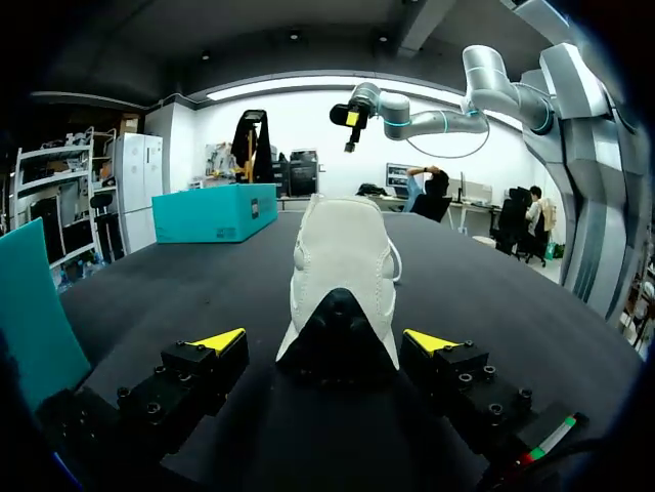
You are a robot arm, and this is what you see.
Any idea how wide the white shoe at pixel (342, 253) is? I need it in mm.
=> 59 millimetres
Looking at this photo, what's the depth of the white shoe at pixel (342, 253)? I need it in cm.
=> 11.6 centimetres
